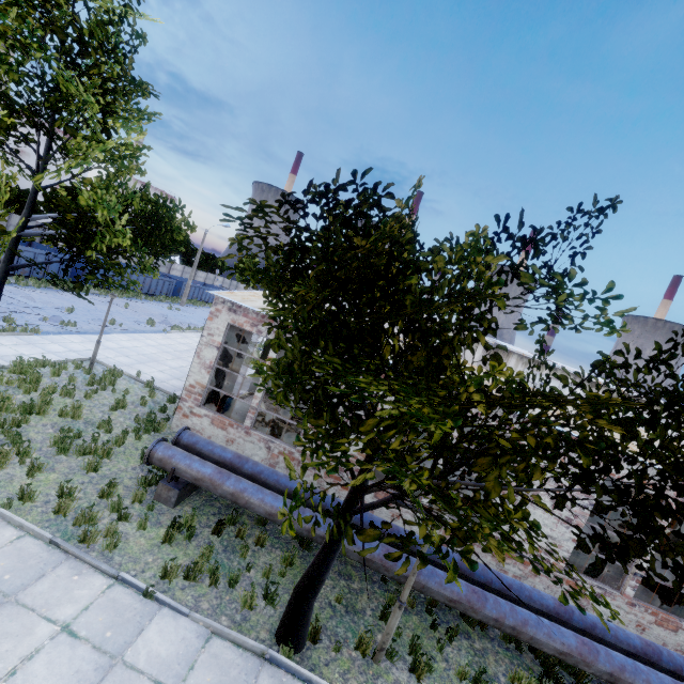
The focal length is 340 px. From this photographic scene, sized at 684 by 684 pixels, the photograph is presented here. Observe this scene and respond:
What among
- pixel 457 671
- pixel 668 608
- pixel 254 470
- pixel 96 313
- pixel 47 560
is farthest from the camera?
pixel 96 313

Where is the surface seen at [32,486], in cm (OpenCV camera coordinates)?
(-682, 319, 754)

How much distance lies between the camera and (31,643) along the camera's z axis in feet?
16.1

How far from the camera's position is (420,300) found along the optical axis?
128 inches

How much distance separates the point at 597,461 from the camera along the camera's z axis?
379 centimetres

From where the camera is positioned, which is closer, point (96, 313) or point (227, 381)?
point (227, 381)

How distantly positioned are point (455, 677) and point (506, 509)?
551 centimetres

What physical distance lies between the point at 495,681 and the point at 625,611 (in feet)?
19.6

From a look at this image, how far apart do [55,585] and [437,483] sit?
6.61m

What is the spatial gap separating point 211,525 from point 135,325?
19.5 metres

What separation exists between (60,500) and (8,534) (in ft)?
2.83

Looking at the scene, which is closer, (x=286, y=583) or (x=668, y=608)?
(x=286, y=583)

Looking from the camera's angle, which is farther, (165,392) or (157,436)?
(165,392)

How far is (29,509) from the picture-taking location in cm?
698

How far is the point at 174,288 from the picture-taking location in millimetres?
41844

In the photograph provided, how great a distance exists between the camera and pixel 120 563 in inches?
259

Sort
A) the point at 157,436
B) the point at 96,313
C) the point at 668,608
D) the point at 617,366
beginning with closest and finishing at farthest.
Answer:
the point at 617,366, the point at 157,436, the point at 668,608, the point at 96,313

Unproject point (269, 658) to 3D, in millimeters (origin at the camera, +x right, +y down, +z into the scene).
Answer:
(-1234, 5422, 5852)

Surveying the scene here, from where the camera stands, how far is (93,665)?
4.94m

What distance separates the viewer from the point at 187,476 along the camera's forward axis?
326 inches

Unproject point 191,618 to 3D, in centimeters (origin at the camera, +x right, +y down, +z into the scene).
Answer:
(-263, 483, 598)

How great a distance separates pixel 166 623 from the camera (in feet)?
19.0

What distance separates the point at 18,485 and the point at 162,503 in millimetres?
2929
